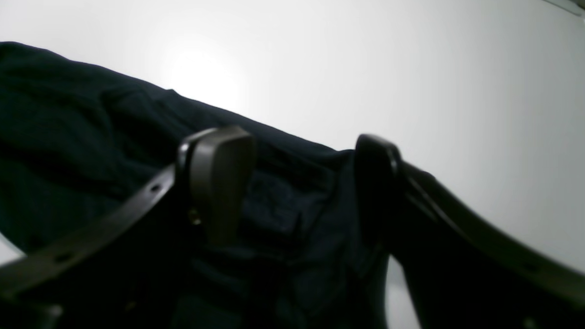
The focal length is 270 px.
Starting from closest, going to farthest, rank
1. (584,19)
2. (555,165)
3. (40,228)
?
(40,228) < (555,165) < (584,19)

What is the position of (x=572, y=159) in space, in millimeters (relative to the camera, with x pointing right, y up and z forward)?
(292, 5, 273)

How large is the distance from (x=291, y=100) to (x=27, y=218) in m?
0.244

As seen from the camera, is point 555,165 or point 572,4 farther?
point 572,4

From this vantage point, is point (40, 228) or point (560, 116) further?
point (560, 116)

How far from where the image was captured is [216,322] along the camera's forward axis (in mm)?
193

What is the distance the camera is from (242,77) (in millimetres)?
309

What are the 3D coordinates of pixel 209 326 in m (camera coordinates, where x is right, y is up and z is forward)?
(-0.060, -0.117, 0.192)

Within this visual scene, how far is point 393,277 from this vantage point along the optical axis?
0.627 ft

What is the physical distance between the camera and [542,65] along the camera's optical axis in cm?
34.5

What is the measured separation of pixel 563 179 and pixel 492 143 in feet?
0.235

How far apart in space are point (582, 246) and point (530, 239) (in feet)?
0.153

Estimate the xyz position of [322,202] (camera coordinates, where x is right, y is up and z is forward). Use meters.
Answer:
(0.023, -0.030, 0.210)

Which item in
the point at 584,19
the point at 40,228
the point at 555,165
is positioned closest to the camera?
the point at 40,228

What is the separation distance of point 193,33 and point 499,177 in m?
0.384

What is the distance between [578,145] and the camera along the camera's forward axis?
28.3 centimetres

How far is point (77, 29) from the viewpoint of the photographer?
338 mm

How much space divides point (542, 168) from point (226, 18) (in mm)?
406

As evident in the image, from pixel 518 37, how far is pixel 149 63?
491 millimetres

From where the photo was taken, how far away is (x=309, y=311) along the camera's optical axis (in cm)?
17.3

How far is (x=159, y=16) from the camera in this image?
1.168 ft

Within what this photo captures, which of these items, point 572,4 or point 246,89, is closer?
point 246,89

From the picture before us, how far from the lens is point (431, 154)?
0.884 feet
